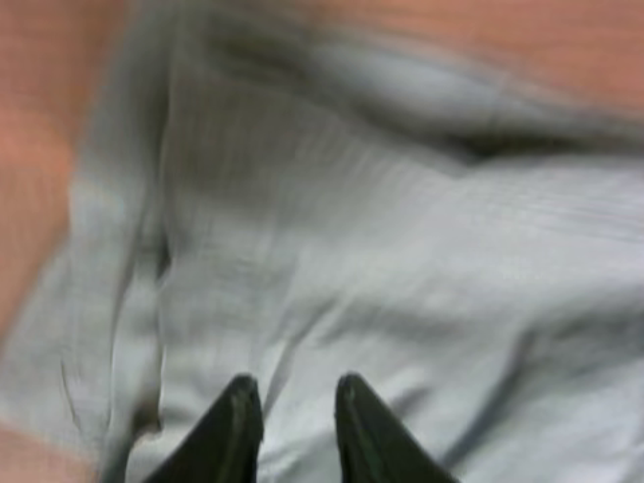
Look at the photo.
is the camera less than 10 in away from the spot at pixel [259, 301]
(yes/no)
yes

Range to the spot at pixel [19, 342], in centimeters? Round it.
It's roughly 18 cm from the lens.

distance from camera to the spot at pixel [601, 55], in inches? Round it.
The depth is 10 in.

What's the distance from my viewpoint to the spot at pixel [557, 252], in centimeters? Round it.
Approximately 26 cm.

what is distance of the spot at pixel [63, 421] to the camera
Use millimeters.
Looks like 190 mm.

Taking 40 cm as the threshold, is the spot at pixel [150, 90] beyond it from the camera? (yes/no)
no

